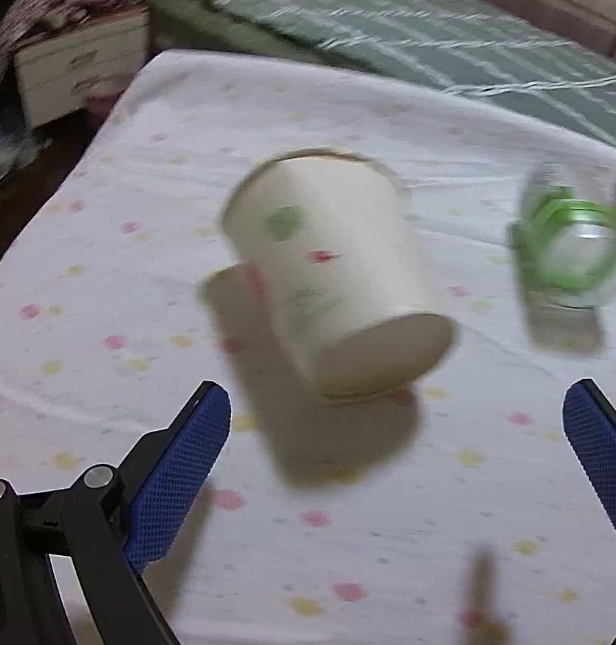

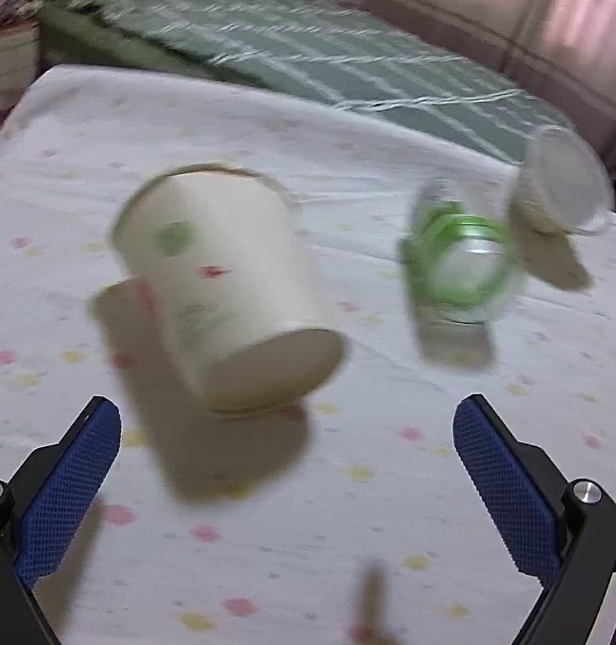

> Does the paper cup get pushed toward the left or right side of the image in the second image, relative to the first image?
Left.
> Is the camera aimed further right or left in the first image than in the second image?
Left.
